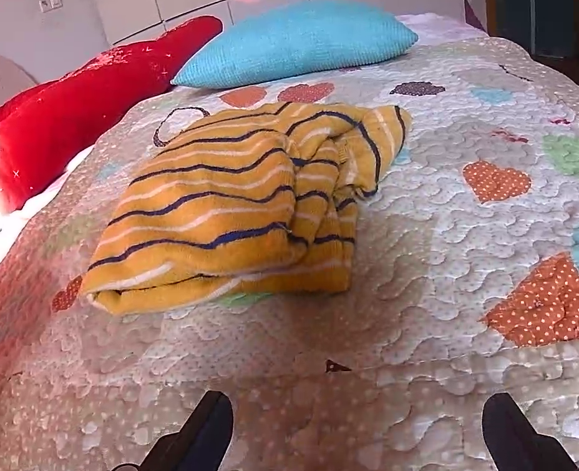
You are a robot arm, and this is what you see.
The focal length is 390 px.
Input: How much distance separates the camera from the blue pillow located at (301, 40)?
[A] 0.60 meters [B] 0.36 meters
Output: [A]
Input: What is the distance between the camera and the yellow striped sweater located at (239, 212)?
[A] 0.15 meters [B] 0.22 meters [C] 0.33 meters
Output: [B]
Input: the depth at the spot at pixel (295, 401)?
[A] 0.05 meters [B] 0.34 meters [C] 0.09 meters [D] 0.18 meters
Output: [D]
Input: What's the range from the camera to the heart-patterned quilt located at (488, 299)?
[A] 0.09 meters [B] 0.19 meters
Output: [B]
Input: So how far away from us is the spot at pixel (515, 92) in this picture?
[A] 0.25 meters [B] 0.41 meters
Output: [B]
